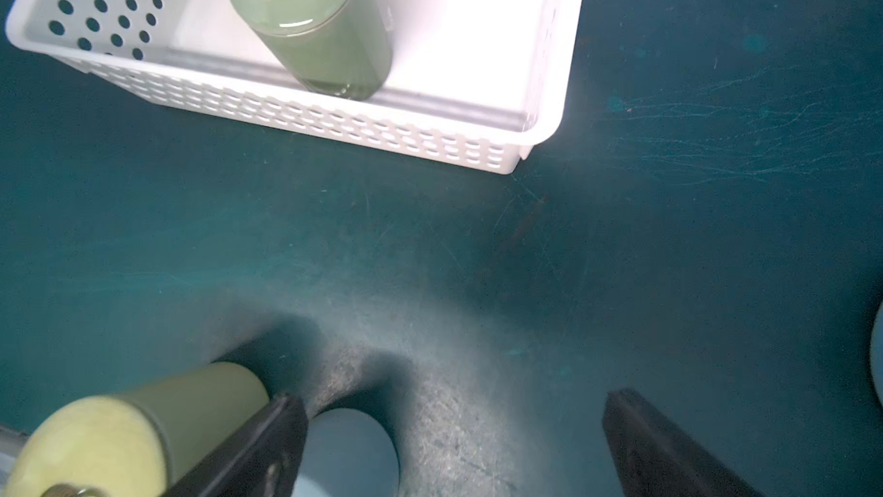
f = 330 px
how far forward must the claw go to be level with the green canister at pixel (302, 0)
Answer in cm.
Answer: 16.0cm
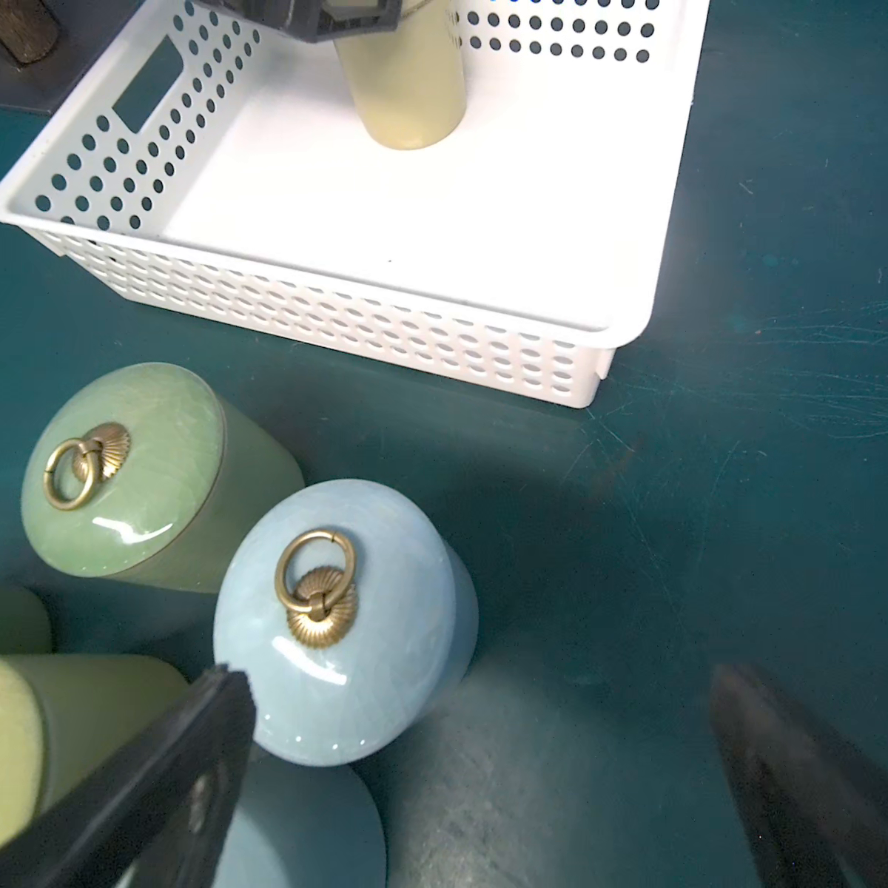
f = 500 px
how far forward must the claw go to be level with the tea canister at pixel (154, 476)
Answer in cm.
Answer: 9.7cm
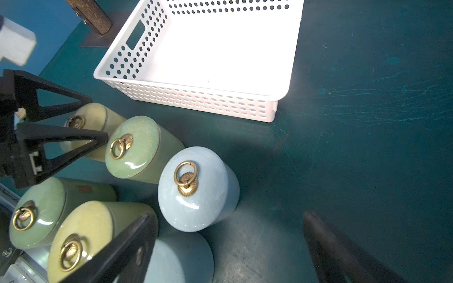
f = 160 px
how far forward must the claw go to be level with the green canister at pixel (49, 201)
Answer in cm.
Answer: 8.0cm
